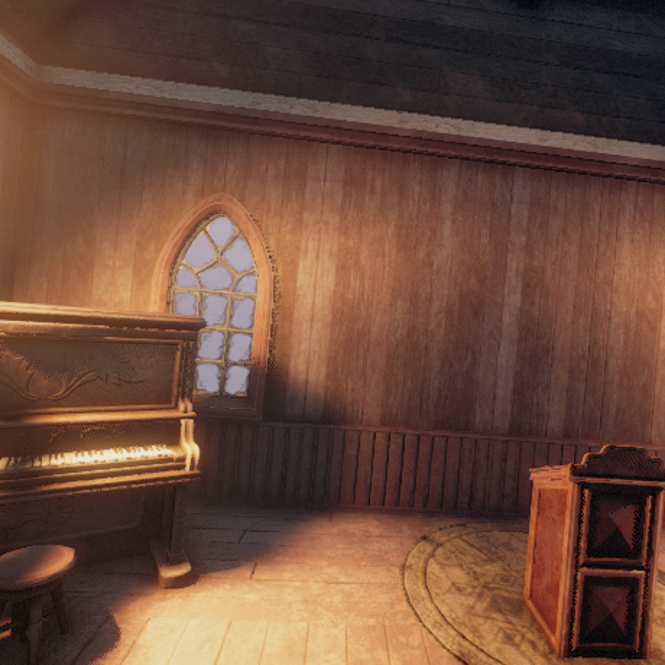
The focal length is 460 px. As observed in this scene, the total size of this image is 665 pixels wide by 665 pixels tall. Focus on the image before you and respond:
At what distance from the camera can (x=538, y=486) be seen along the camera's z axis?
3229 mm

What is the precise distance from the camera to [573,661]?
2.78 m

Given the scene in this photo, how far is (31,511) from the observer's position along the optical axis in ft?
11.3

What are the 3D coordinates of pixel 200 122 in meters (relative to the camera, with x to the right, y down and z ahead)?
(-1.29, -2.10, 4.68)

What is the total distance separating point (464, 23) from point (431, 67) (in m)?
0.60

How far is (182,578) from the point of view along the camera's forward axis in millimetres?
3448

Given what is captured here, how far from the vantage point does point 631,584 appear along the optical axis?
110 inches

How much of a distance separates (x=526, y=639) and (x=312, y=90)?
508cm

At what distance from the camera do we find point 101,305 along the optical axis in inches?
192

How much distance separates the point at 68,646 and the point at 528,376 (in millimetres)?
4282

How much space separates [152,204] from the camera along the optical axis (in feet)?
15.8

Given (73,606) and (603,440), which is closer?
(73,606)

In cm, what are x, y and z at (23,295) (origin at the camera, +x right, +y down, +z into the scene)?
(-298, -38, 488)

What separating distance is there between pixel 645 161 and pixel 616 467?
3.67m

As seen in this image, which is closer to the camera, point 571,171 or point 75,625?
point 75,625

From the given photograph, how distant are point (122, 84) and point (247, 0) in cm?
154

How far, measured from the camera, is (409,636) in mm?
2995

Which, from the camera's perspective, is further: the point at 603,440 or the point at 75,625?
the point at 603,440

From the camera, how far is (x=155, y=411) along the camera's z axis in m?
3.73

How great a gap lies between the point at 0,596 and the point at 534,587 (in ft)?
10.6

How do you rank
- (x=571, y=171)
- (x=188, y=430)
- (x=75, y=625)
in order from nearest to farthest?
1. (x=75, y=625)
2. (x=188, y=430)
3. (x=571, y=171)

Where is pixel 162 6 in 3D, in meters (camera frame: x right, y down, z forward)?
(-1.70, -3.32, 4.77)

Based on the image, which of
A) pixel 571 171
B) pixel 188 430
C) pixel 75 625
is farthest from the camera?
pixel 571 171
